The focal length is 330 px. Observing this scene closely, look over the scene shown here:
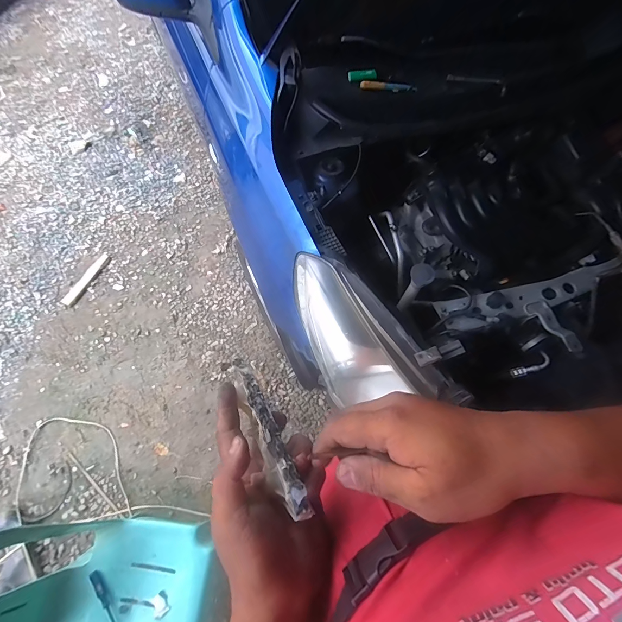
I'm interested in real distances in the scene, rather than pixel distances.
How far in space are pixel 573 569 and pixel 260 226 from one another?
0.783m

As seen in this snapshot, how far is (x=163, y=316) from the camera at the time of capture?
5.399 feet

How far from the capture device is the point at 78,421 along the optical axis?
4.733ft

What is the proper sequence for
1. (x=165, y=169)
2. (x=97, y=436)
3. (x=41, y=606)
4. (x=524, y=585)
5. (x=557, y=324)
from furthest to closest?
(x=165, y=169) > (x=97, y=436) > (x=41, y=606) > (x=557, y=324) > (x=524, y=585)

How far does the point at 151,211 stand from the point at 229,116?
124.4cm

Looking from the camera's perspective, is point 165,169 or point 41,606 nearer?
point 41,606

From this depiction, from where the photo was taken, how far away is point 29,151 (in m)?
2.113

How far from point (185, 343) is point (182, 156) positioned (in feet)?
4.036

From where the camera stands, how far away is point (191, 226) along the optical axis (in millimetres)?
1851

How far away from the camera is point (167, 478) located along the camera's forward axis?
4.491 ft

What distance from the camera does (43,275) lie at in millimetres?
1742

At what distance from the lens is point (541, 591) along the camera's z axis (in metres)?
0.184

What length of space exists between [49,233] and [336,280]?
1.921 m

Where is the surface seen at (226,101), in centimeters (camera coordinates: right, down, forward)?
(-22.5, -55.8, 88.7)

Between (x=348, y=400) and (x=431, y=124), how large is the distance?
78.6cm

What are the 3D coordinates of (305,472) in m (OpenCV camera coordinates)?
(-0.005, 0.134, 0.276)

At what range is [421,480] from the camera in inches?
8.40

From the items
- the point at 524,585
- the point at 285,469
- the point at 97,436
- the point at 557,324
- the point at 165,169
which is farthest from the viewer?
the point at 165,169

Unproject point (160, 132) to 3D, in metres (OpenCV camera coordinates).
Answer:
(-0.979, -1.167, 2.171)

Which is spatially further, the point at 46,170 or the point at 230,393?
the point at 46,170

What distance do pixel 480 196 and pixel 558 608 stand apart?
0.888 metres

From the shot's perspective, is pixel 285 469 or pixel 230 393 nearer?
pixel 285 469

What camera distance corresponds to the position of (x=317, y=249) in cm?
72.6
